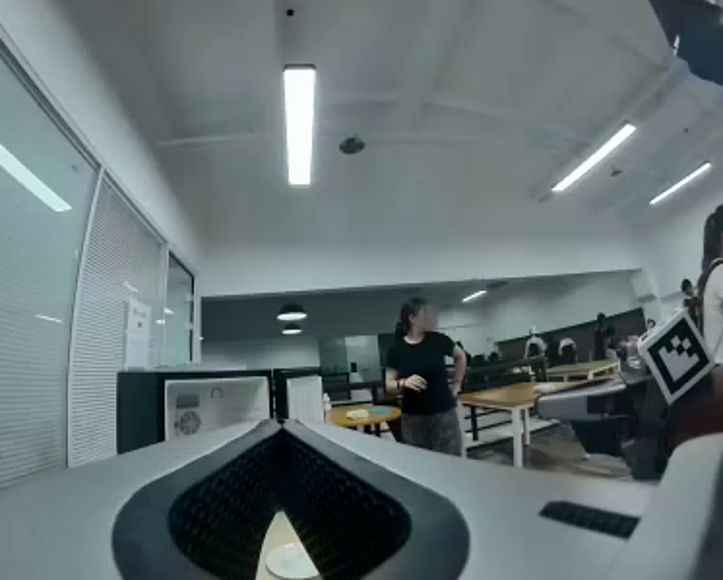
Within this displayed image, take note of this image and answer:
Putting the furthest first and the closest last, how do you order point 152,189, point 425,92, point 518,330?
point 518,330 → point 425,92 → point 152,189

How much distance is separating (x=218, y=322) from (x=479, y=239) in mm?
4053

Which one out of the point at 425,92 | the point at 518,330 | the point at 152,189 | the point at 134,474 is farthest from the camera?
the point at 518,330

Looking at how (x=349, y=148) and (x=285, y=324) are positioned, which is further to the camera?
(x=285, y=324)

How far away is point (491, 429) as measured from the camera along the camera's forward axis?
12.966 feet

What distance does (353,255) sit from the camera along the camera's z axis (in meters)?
3.710

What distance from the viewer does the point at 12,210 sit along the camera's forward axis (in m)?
0.584

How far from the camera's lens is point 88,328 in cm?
106.2

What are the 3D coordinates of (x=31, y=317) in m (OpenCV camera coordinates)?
(-1.277, 0.127, 0.698)

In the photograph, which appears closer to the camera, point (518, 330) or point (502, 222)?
point (502, 222)

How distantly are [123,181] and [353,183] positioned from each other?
9.320 ft

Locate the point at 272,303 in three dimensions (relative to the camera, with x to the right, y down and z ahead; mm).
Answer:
(-1405, 226, 4536)

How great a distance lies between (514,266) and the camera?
13.962 feet

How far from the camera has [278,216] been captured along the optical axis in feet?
11.751

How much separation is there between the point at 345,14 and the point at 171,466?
2.856 m

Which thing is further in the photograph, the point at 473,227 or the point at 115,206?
the point at 473,227

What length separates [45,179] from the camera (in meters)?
0.753

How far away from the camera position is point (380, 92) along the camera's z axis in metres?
2.658

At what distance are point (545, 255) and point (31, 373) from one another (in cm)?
567.2

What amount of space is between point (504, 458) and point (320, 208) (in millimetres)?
3687

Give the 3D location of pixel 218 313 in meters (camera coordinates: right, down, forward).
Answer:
(-2.177, 0.379, 4.136)

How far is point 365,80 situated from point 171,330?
3.028 m

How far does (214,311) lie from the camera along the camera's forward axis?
4.101m
